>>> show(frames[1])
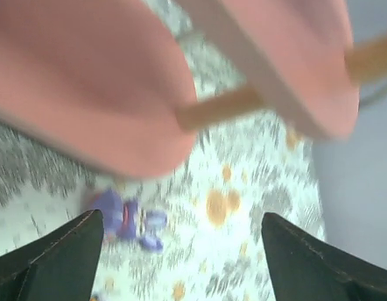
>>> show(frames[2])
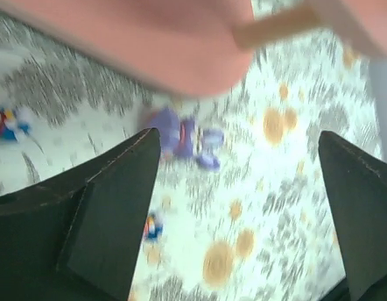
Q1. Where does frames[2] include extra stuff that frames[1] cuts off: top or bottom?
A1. bottom

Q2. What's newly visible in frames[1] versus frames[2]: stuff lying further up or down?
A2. up

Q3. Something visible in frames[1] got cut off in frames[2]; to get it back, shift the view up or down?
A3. up

